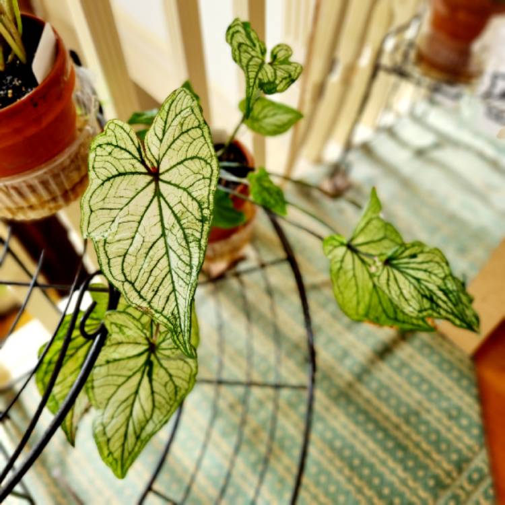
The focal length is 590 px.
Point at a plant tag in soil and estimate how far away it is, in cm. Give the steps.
Position in the image: (44, 54)
Endpoints: (39, 83), (50, 25)
Size in pixels = √((50 - 39)² + (83 - 25)²) = 59 px
True size ≈ 4.6 cm
Depth = focal length · true size / size in pixels = 590 · 4.6 / 59 = 46.0 cm
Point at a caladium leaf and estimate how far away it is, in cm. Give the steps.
Position in the image: (154, 209)
Endpoints: (170, 94), (174, 341)
Size in pixels = √((174 - 170)² + (341 - 94)²) = 247 px
True size ≈ 16.0 cm
Depth = focal length · true size / size in pixels = 590 · 16.0 / 247 = 38.2 cm
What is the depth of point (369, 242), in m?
0.52
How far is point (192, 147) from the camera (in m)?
0.39
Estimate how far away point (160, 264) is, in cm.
38.0
